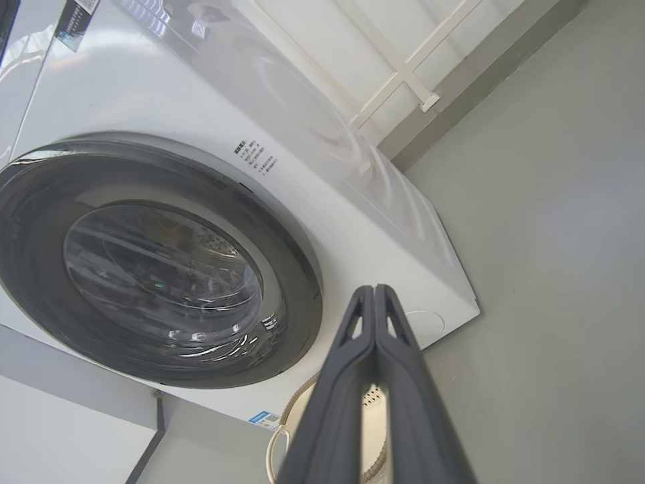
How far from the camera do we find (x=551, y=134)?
687 millimetres

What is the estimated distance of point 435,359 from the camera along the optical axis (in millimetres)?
599

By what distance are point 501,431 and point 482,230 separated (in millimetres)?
409

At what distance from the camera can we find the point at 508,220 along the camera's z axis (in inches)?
25.65

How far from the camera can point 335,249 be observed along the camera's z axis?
0.481 m

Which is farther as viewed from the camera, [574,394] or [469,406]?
[469,406]

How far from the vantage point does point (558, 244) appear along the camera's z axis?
523mm

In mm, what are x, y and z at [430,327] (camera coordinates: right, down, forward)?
(193, 153, 570)

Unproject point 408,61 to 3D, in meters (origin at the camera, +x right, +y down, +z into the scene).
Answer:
(0.276, -0.587, 1.025)

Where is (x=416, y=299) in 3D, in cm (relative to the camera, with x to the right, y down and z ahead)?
(15.7, 9.6, 53.2)

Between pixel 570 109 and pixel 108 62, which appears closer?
pixel 108 62

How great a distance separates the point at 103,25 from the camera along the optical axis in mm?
335

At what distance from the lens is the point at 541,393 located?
415mm

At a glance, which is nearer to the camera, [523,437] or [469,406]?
[523,437]

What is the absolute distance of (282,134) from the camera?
414mm

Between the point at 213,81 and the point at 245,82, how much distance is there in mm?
72

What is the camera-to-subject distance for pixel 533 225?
1.934 feet

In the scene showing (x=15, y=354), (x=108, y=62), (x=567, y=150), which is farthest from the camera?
(x=15, y=354)

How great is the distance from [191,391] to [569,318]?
707 millimetres

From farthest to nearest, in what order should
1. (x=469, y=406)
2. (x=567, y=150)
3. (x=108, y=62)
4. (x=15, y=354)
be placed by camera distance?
(x=15, y=354)
(x=567, y=150)
(x=469, y=406)
(x=108, y=62)

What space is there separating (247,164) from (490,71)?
933 mm

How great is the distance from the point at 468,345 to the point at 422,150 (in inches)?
29.57

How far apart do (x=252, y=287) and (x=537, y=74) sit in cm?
97.7
